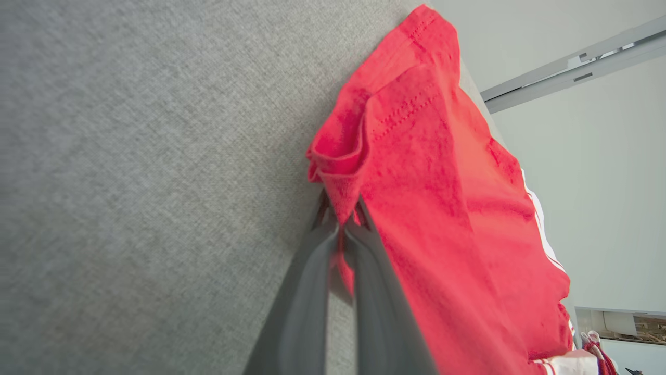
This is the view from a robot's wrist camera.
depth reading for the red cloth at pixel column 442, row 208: 0.15 m
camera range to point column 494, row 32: 0.57 m
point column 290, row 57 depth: 0.12 m
